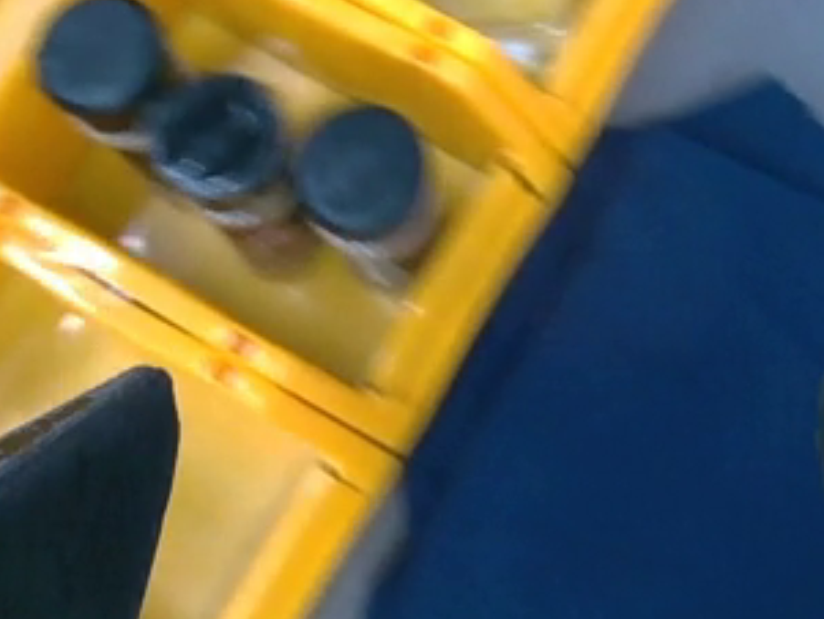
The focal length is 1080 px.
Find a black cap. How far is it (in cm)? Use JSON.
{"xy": [362, 165], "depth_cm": 31.4}
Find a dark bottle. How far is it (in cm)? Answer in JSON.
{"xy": [105, 64], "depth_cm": 31.9}
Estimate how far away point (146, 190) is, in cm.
41.9
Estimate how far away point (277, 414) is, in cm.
33.4
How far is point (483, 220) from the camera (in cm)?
38.0
